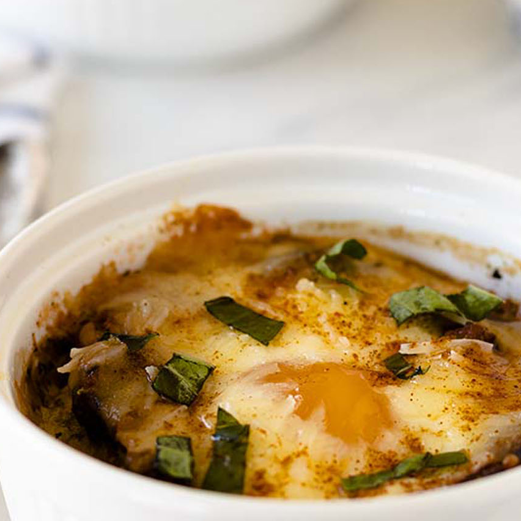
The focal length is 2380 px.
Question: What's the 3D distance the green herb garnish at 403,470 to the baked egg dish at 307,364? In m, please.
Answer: 0.029

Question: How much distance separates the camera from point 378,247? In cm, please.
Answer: 41.6

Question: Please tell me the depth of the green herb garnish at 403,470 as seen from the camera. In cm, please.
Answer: 35.1

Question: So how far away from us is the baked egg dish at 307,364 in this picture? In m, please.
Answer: 0.372

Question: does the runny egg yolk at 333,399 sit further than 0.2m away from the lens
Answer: Yes.

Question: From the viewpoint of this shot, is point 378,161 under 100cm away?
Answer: Yes.

